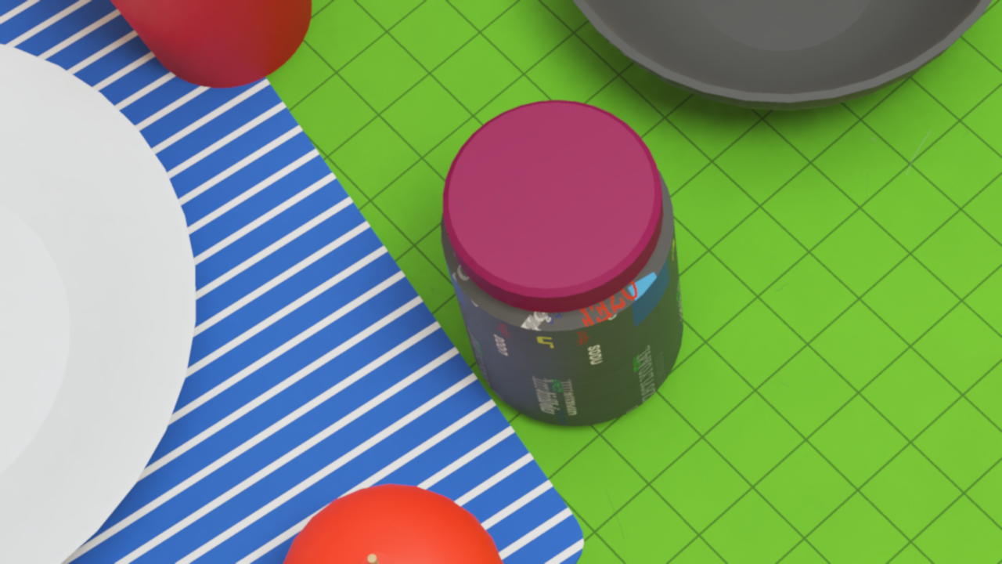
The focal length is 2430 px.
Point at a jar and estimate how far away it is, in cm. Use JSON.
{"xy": [564, 262], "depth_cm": 70.1}
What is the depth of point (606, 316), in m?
0.714
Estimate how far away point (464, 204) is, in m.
0.712
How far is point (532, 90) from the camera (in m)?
0.845
